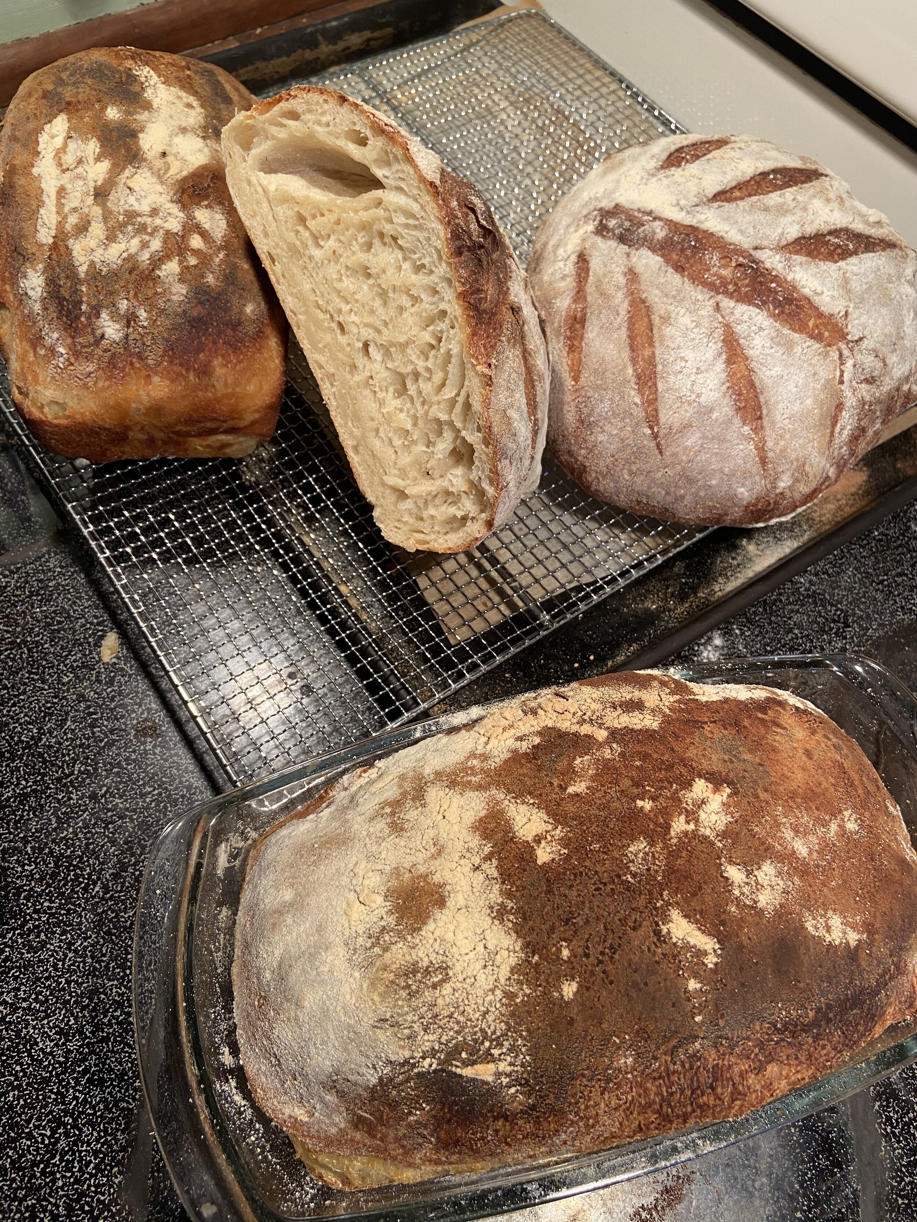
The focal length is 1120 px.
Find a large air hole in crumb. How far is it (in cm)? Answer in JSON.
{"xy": [319, 166], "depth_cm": 46.2}
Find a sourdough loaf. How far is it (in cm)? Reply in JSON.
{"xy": [399, 313], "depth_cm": 43.4}
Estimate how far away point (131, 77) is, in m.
0.45
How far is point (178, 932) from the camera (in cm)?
35.0
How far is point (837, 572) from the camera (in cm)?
52.4
